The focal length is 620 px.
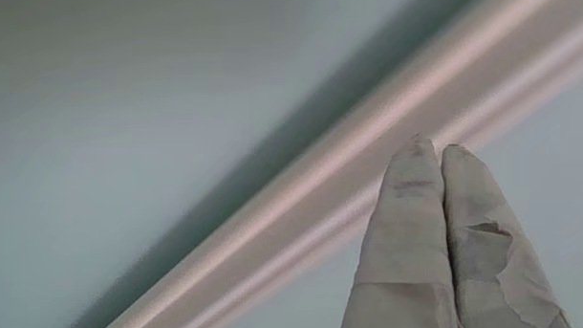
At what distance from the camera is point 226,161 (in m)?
0.249

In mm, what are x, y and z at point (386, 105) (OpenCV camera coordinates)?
(35, -21, 221)

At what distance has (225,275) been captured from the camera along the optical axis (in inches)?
11.06

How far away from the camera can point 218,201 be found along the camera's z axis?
0.870ft

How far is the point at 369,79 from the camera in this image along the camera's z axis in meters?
0.223

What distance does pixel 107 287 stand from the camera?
1.029 feet

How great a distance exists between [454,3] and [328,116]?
6.3cm

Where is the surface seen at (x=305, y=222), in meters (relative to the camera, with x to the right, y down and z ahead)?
(0.006, 0.024, 0.254)

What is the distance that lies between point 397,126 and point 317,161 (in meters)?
0.035

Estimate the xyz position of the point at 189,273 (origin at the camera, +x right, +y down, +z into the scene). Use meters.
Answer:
(-0.046, 0.051, 0.291)

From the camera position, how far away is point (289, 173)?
0.250 metres

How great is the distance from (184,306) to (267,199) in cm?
7.9

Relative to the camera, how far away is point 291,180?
250 mm

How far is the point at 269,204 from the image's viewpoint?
0.846ft

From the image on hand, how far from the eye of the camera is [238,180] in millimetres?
257
